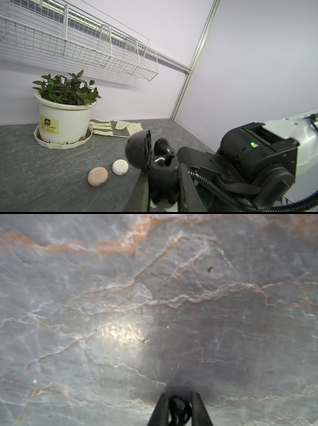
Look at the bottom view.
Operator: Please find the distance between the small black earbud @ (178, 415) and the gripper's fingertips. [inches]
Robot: 0.4 inches
